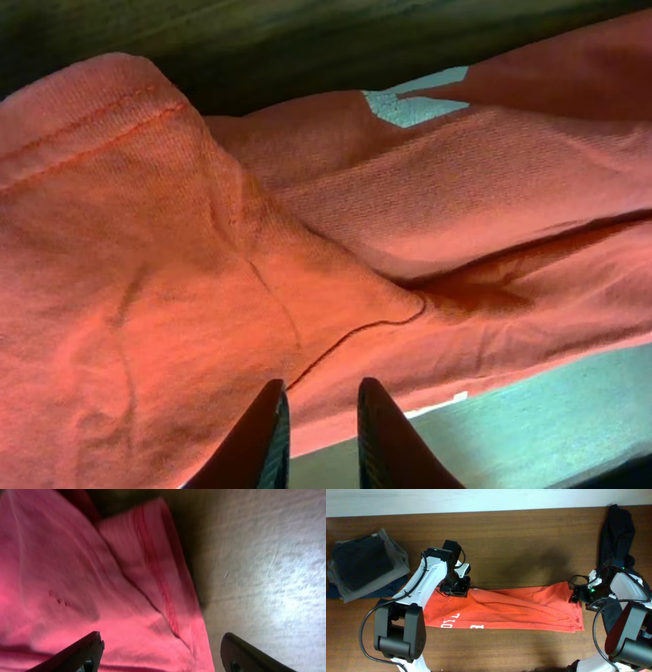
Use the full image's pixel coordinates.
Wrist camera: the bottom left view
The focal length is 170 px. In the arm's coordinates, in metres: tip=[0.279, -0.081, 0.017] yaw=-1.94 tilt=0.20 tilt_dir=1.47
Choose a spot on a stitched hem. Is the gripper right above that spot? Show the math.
Stitched hem: at (163, 585)
Where the gripper would land: (167, 613)
Gap right in the picture ≈ -0.003 m
Gap up in the picture ≈ 0.022 m
Picture right, in the arm's axes = (cos(yaw), sin(yaw)) = (cos(-1.94), sin(-1.94)) = (-0.361, -0.933)
Picture up, in the arm's axes = (-sin(yaw), cos(yaw)) = (0.933, -0.361)
Move = gap right · picture right + gap up · picture up = -0.003 · (-0.361, -0.933) + 0.022 · (0.933, -0.361) = (0.022, -0.005) m
New position = tip + move = (0.279, -0.081) + (0.022, -0.005) = (0.301, -0.086) m
Distance to move = √(0.022² + (-0.005)²) = 0.023 m
Lined up (within 0.02 m)? 0.023 ≥ 0.02, so no
